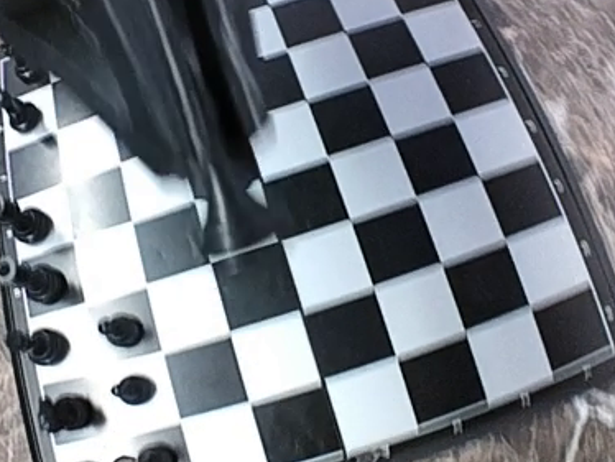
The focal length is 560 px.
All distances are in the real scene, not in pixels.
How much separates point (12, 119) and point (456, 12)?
24.3cm

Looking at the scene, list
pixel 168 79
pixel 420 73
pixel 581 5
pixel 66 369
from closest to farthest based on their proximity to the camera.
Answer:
pixel 168 79 → pixel 66 369 → pixel 420 73 → pixel 581 5

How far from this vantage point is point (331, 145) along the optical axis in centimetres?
26.0

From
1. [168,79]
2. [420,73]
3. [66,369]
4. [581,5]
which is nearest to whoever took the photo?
[168,79]

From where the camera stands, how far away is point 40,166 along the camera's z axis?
0.878 ft

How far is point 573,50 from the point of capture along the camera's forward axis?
0.932 feet

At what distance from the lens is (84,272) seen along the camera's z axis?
0.251 m

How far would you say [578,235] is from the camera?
0.241 meters

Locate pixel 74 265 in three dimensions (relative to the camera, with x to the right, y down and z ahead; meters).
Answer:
(-0.110, 0.017, 0.252)

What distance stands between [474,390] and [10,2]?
0.716 feet

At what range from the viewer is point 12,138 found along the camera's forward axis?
27.3cm

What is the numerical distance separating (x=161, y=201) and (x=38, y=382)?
0.347 ft

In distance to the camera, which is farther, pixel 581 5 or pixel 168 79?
pixel 581 5

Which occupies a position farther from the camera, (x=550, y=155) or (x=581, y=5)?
(x=581, y=5)

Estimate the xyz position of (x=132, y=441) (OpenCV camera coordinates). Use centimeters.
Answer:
(-7.5, 9.4, 23.0)

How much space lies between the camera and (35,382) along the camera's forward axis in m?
0.239

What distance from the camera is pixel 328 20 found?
27.8 centimetres

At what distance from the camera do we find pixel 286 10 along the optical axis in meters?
0.282

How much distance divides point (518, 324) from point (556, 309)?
0.019 metres

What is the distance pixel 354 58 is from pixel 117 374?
0.618 feet

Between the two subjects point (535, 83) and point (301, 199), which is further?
point (535, 83)

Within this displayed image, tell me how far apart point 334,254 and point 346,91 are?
0.263 feet

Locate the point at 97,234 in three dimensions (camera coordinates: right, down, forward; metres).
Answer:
(-0.100, 0.002, 0.256)
